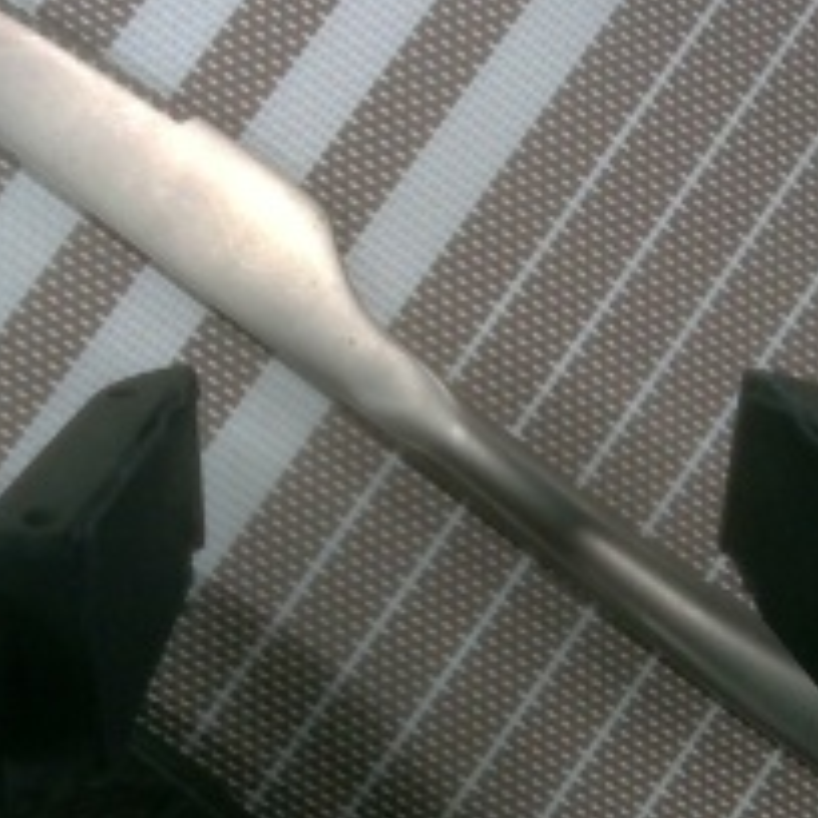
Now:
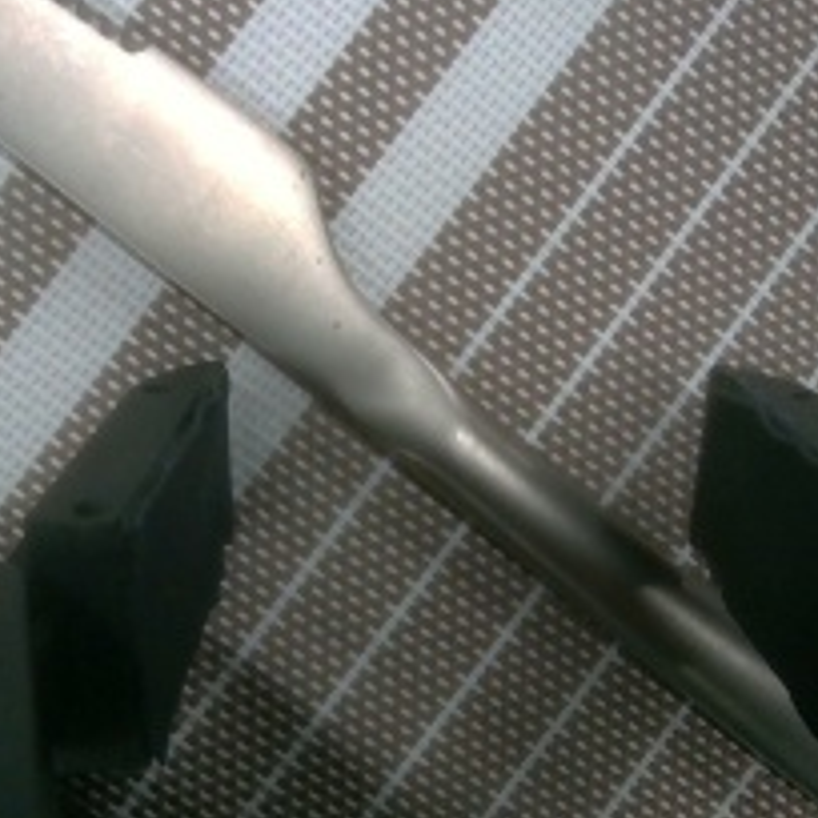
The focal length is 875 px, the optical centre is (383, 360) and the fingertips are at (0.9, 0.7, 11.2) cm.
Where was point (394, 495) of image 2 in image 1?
[402, 483]
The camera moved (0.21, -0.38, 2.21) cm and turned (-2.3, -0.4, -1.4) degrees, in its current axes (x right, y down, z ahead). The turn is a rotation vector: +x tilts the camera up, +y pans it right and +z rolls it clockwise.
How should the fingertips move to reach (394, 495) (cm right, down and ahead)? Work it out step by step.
Match in image 1: (402, 483)
Lens distortion: small
With the camera's turn undone = (402, 483) rotated by (2.3, 0.4, 1.4) degrees = (405, 448)
Parallax in y = 448 - 495 = -47 px
Pixels from centre = 448 - 360 = 88 px
Depth = (focal length · move down - pixels from centre · move ahead) / parallax = (875 · (-0.38) - 88 · 2.21) / (-47) = (-332.5 - 194.48) / (-47) = -526.98 / (-47) = 11.2 cm
Right of the camera = (x - centre x) · depth / focal length = (394 - 383) · 11.2 / 875 = 0.1 cm
Down from the camera = (y - centre y) · depth / focal length = (495 - 360) · 11.2 / 875 = 1.7 cm
From the fingertips = (right, down, depth) - fingertips = (0.1, 1.7, 11.2) - (0.9, 0.7, 11.2) = (-0.8, 1.0, 0.0) cm
Between the fingers? maybe
